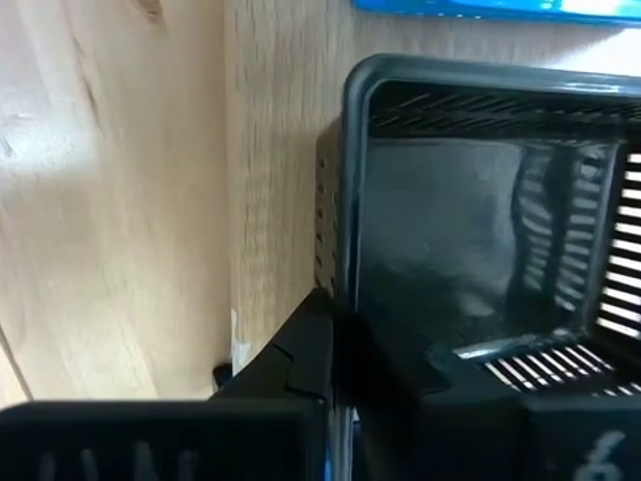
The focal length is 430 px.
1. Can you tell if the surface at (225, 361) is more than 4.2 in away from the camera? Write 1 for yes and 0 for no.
1
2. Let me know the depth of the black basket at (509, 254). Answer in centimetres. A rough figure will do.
The black basket at (509, 254) sits about 19 cm away.
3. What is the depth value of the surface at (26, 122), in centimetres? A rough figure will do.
14 cm, roughly.
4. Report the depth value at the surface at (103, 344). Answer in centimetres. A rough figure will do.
Roughly 16 cm.
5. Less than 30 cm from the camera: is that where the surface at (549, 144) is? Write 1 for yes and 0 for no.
1
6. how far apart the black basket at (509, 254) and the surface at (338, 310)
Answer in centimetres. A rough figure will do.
13 cm
